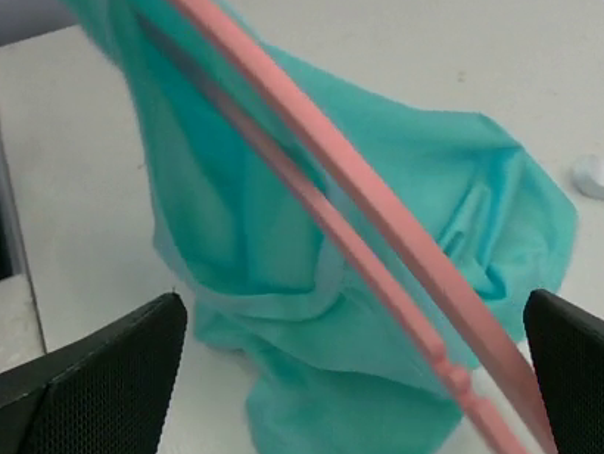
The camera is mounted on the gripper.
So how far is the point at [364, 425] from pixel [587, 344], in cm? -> Roughly 32.2 cm.
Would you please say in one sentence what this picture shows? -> A crumpled teal cloth lies on a pale surface, with two long pink bars crossing in front of it and dark gripper fingers at the sides.
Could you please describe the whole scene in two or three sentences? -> A teal cloth is bunched up on a pale surface, with part of it rising towards the top left. Two long, salmon-pink bars run diagonally across the view in front of it, and the black textured fingers of a gripper show at the lower left and right. A small whitish object sits near the right edge.
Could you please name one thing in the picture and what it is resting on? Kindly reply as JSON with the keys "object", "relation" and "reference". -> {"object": "teal cloth", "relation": "on", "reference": "pale surface"}
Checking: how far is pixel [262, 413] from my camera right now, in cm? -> Roughly 41.1 cm.
